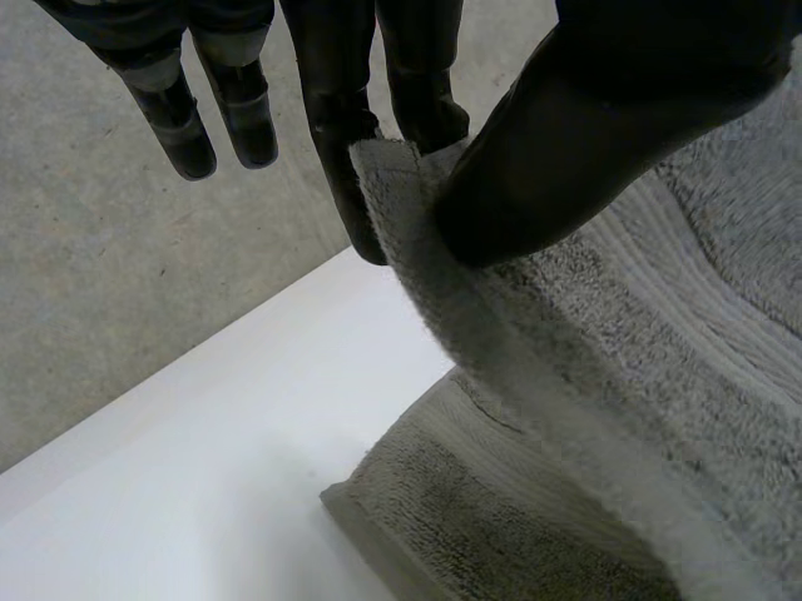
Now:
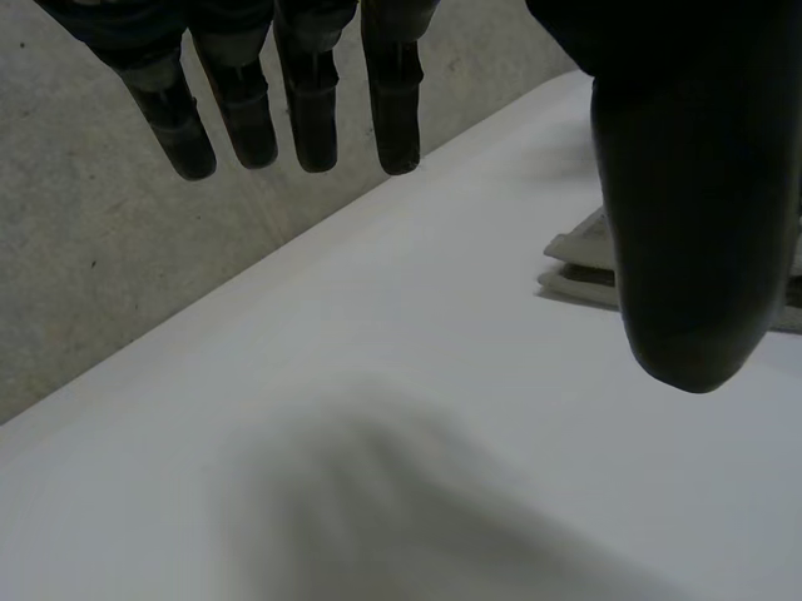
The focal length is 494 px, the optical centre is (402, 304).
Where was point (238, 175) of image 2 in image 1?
[295, 188]
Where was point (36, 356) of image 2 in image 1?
[109, 359]
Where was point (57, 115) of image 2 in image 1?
[135, 132]
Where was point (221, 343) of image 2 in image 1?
[290, 351]
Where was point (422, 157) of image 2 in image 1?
hidden
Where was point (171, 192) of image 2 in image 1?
[234, 204]
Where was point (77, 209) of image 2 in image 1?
[149, 220]
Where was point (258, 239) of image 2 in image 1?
[312, 249]
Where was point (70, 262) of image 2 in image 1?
[142, 270]
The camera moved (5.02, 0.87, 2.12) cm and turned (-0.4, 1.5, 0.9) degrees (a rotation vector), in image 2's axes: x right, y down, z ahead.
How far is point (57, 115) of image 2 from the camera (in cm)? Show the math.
Match in image 1: (135, 132)
Lens distortion: small
With the camera's turn undone = (135, 132) rotated by (0.4, -1.5, -0.9) degrees = (115, 130)
Disparity in x = 115 - 57 = 58 px
Pixels from centre = 115 - 402 = -287 px
Depth = (focal length · move right - pixels from centre · move ahead) / disparity = (494 · 5.02 - (-287) · 2.12) / 58 = (2479.88 - (-608.44)) / 58 = 3088.32 / 58 = 53.2 cm
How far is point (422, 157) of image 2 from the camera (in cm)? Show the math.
Match in image 1: hidden, so can't triangulate
Depth ≈ 81.3 cm
